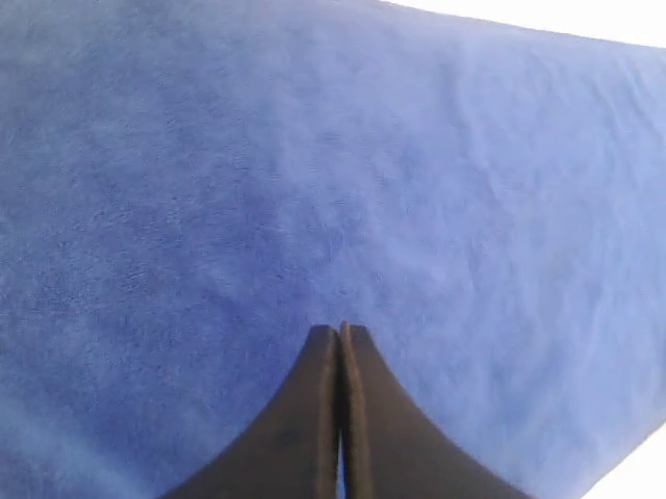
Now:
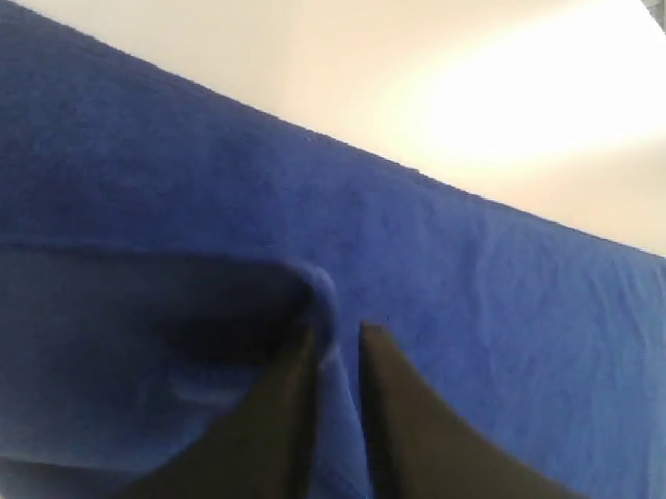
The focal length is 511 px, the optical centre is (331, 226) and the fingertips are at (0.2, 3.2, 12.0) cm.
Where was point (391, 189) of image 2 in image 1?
[339, 18]
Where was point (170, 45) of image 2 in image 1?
out of view
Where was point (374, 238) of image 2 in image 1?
[334, 76]
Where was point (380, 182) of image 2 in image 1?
[323, 12]
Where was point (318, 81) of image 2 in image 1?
out of view
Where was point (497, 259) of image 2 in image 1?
[482, 78]
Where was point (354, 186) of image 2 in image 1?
[296, 23]
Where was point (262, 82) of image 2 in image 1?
out of view
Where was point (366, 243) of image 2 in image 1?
[327, 83]
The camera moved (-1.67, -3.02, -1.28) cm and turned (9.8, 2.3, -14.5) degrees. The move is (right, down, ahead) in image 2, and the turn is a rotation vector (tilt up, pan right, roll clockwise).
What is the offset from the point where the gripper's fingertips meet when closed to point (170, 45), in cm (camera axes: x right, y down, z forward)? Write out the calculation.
Same point in image 1: out of view, so can't triangulate
Estimated depth: about 18.4 cm
Right of the camera = (x - centre x) * depth / focal length = (170 - 331) * 18.4 / 511 = -5.8 cm
Down from the camera = (y - centre y) * depth / focal length = (45 - 226) * 18.4 / 511 = -6.5 cm
Offset = (right, down, depth) - fingertips = (-5.8, -6.5, 18.4) - (0.2, 3.2, 12.0) = (-6.0, -9.7, 6.4) cm
Would closing now pinch that exact spot? no
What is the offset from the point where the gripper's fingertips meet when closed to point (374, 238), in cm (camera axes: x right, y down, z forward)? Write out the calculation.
Same point in image 1: (334, 76)
Lens distortion: small
Corrected for the turn = (334, 76) rotated by (-9.8, -2.3, 14.5) degrees = (339, 169)
Parallax in y = 169 - 238 = -69 px
Pixels from centre = 169 - 226 = -57 px
Depth = (focal length * move down - pixels from centre * move ahead) / parallax = (511 * (-3.02) - (-57) * (-1.28)) / (-69) = (-1543.22 - 72.96) / (-69) = -1616.18 / (-69) = 23.4 cm
Right of the camera = (x - centre x) * depth / focal length = (374 - 331) * 23.4 / 511 = 2.0 cm
Down from the camera = (y - centre y) * depth / focal length = (238 - 226) * 23.4 / 511 = 0.5 cm
Offset = (right, down, depth) - fingertips = (2.0, 0.5, 23.4) - (0.2, 3.2, 12.0) = (1.8, -2.7, 11.4) cm
Would closing now pinch that exact spot? no
